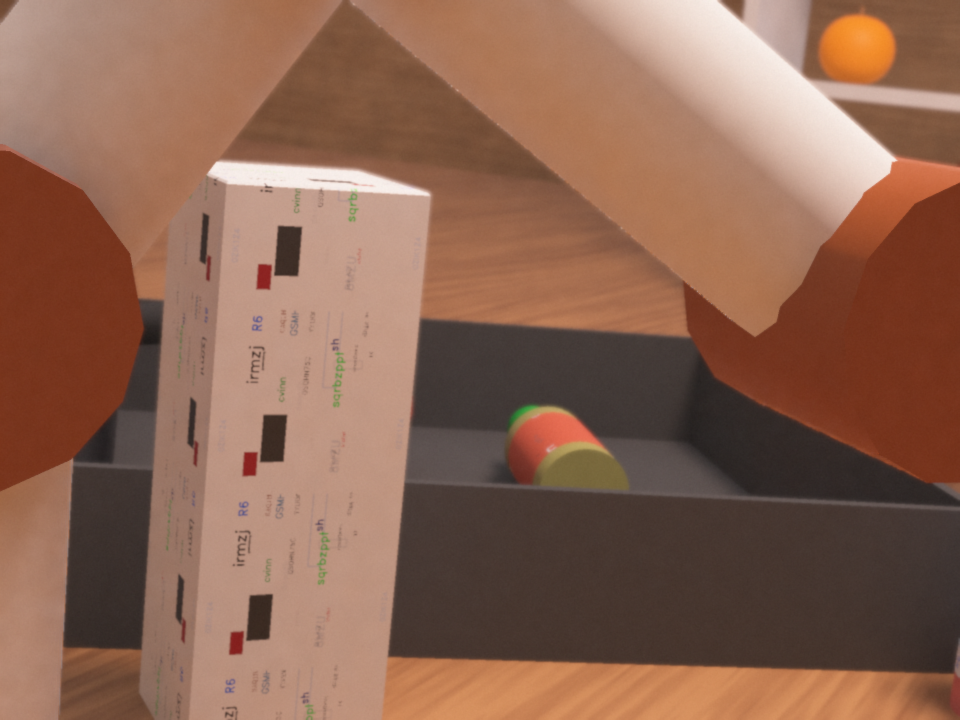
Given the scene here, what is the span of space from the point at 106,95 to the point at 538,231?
1971 millimetres

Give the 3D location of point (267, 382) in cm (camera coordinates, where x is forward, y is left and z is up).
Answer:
(52.3, 6.9, -0.7)

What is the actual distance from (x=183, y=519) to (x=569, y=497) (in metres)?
0.180

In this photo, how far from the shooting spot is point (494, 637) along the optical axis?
669 mm

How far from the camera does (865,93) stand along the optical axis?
5.422ft

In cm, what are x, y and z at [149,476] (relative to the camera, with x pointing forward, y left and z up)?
(63.0, 13.0, -4.6)

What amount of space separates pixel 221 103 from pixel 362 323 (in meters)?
0.146

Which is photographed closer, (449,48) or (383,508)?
(449,48)

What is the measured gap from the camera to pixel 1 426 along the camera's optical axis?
0.376m

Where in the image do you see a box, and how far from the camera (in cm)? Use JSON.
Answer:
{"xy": [281, 444], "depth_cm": 52.9}

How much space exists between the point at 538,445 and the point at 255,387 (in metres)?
0.362

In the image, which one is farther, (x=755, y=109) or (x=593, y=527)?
(x=593, y=527)

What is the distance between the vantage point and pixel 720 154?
0.411 m

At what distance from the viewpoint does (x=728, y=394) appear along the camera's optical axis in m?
1.016

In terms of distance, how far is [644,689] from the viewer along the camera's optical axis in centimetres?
65.6

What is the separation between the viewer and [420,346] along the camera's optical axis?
104.3 centimetres

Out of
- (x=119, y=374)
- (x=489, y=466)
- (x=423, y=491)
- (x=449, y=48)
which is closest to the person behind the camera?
(x=119, y=374)

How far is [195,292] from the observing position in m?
0.535
